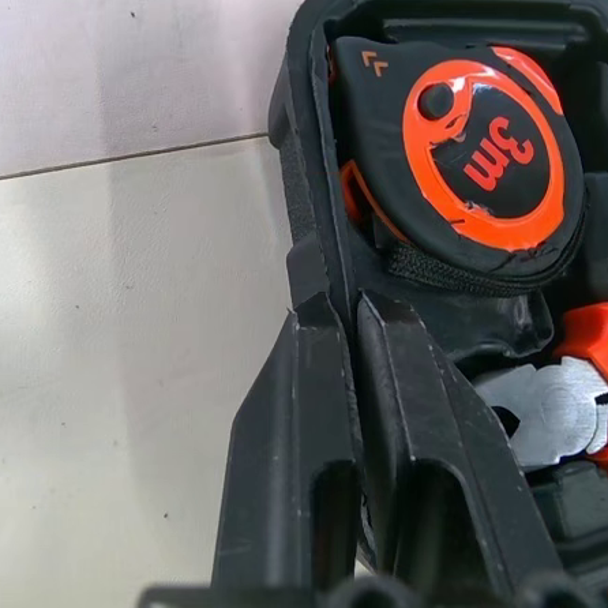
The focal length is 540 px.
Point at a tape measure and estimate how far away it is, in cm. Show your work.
Pixel: (462, 154)
Endpoints: (458, 51), (458, 285)
Size in pixels = 285 − 51 = 234 px
True size ≈ 4.9 cm
Depth = focal length × true size ÷ size in pixels = 540 × 4.9 ÷ 234 = 11.3 cm
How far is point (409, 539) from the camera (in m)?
0.065
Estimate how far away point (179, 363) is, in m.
0.119
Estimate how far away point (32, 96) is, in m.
0.122
